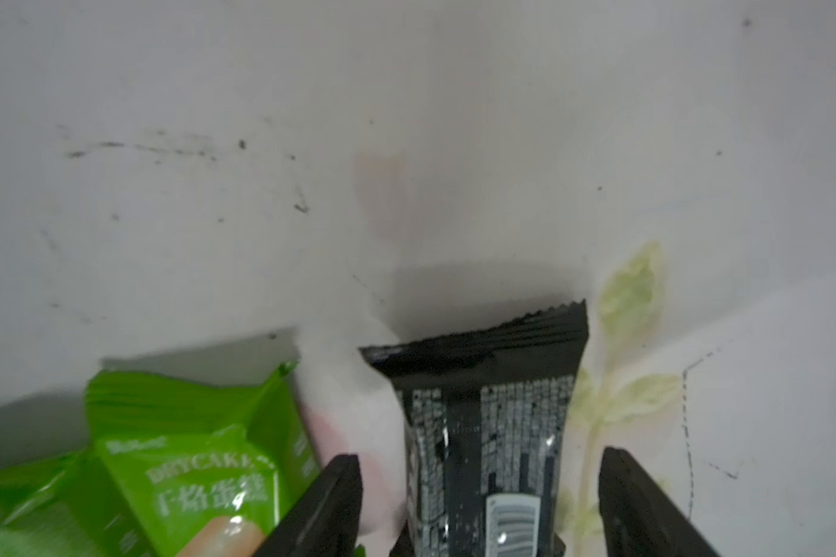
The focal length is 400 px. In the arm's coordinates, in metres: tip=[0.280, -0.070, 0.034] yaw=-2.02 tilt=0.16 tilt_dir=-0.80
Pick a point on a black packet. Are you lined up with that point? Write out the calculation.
Black packet: pixel (486, 422)
Going straight down, the gripper lands at: (477, 453)
Error right in the picture ~ 0.002 m
Error up in the picture ~ 0.009 m
Picture right, in the arm's axes = (cos(yaw), sin(yaw)) = (cos(-2.02), sin(-2.02)) = (-0.434, -0.901)
Picture up, in the arm's axes = (-sin(yaw), cos(yaw)) = (0.901, -0.434)
Move = error right * picture right + error up * picture up = 0.002 * (-0.434, -0.901) + 0.009 * (0.901, -0.434) = (0.007, -0.006) m
Goal = tip + move = (0.280, -0.070) + (0.007, -0.006) = (0.287, -0.076) m
Distance to move = sqrt(0.007**2 + (-0.006)**2) = 0.009 m
Lined up (within 0.02 m)? 0.009 < 0.02, so yes
